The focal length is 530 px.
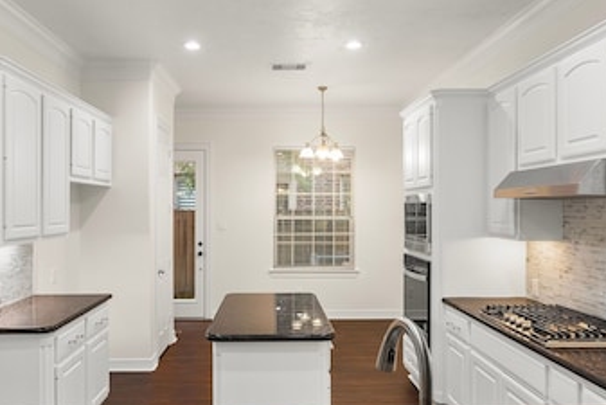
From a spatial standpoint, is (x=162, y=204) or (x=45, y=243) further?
(x=162, y=204)

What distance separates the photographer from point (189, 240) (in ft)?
23.7

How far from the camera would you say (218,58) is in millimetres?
4922

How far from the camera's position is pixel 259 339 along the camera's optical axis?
2.87 metres

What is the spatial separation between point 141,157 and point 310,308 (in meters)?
2.42

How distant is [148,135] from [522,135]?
10.7ft

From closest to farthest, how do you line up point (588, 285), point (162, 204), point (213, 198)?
1. point (588, 285)
2. point (162, 204)
3. point (213, 198)

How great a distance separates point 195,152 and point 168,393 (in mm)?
3654

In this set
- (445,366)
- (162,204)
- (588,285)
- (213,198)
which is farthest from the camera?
(213,198)

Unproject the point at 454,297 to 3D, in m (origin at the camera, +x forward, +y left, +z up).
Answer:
(4.02, -1.11, -0.71)

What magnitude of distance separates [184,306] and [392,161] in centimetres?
352

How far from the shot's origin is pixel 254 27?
13.4ft

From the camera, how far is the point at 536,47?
3.85m

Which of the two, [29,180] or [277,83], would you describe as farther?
[277,83]

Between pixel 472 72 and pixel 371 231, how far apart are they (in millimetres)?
3066

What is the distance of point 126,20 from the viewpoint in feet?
12.7

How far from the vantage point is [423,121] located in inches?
172

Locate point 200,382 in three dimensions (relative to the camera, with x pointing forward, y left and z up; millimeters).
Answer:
(4721, 935, -1621)

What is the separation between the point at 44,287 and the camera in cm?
423

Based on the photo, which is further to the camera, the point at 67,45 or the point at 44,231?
the point at 67,45

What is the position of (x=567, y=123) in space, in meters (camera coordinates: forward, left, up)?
(2.97, -1.41, 0.42)

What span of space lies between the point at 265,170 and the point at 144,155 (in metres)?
2.54

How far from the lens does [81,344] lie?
3.55 meters
